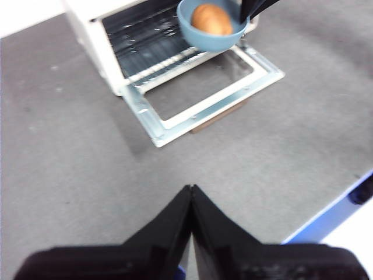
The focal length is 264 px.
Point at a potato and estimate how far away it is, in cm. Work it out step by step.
Position in the image: (210, 19)
Edge pixels: (192, 14), (231, 24)
Size in the image = √((231 - 192)² + (24 - 14)²) = 40 px
Actual size ≈ 6.9 cm
Depth = focal length × actual size / size in the image = 264 × 6.9 / 40 = 45.5 cm
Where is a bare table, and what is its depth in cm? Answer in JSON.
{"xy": [70, 151], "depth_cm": 51.0}
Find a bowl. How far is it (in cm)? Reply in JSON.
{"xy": [209, 39], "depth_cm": 42.4}
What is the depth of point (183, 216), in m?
0.098
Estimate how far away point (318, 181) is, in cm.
45.4
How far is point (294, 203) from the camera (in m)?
0.436
